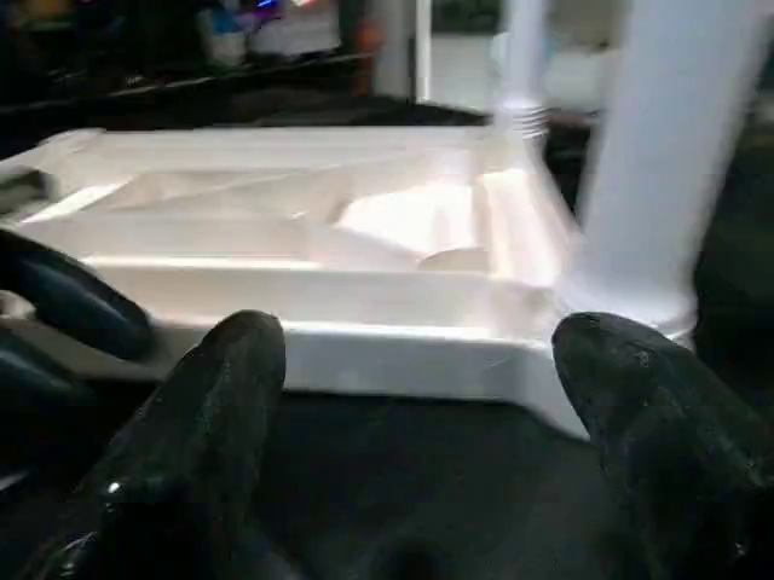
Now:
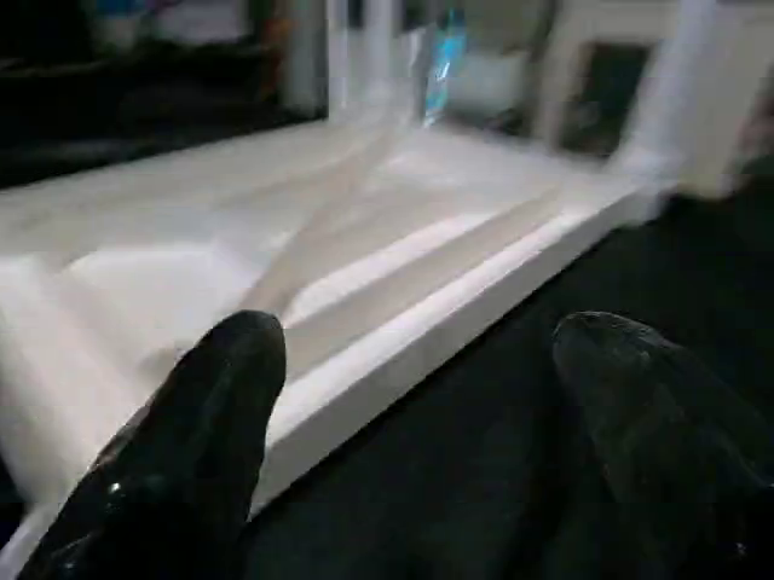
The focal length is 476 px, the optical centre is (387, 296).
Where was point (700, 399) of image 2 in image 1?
on the gripper
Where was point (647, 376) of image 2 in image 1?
on the gripper
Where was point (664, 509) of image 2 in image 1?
on the gripper
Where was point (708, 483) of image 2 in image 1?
on the gripper
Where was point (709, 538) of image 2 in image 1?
on the gripper
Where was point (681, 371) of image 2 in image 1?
on the gripper
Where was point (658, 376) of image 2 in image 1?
on the gripper
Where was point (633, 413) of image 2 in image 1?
on the gripper
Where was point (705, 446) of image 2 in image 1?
on the gripper
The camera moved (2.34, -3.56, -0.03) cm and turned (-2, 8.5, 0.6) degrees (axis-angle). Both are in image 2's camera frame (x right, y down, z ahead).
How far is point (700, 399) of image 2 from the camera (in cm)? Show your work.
Match in image 1: it moves with the camera, so can't triangulate
Estimated depth: about 6.9 cm
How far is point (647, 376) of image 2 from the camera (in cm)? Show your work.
Match in image 1: it moves with the camera, so can't triangulate
Estimated depth: about 7.4 cm
